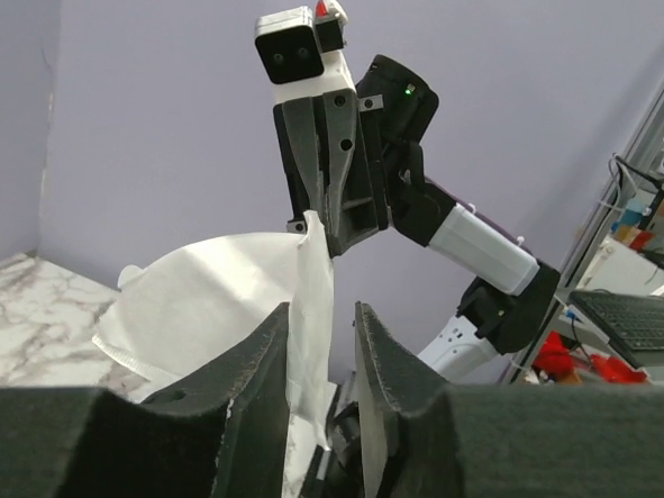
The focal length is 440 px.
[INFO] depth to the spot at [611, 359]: 133.1 centimetres.
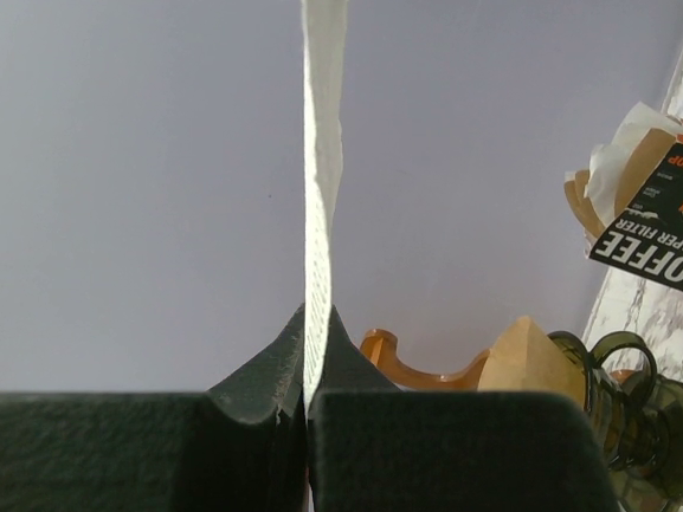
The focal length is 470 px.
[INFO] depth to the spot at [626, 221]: 43.3 centimetres.
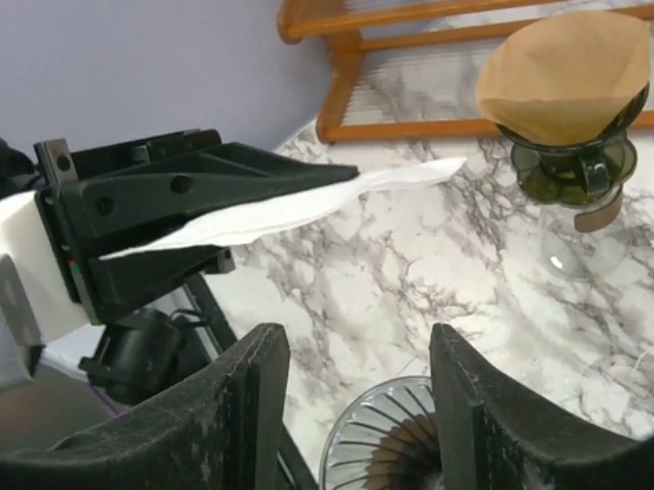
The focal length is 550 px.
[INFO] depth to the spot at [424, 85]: 73.9 centimetres.
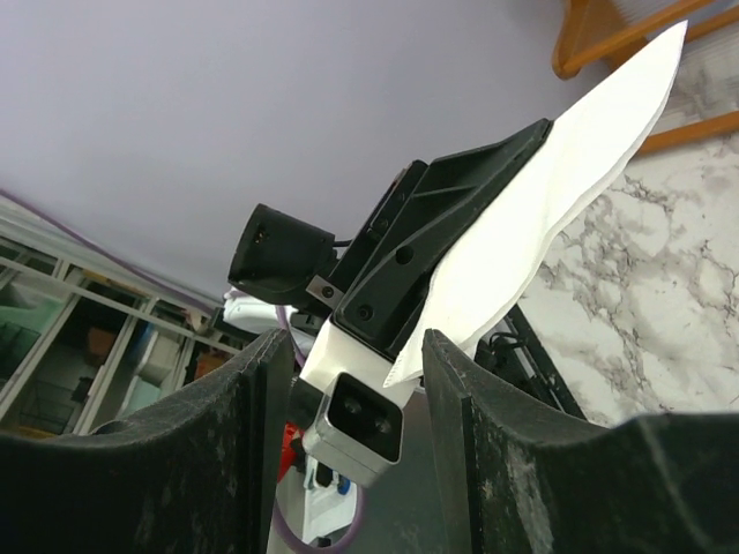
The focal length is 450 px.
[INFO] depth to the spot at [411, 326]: 21.4 centimetres.
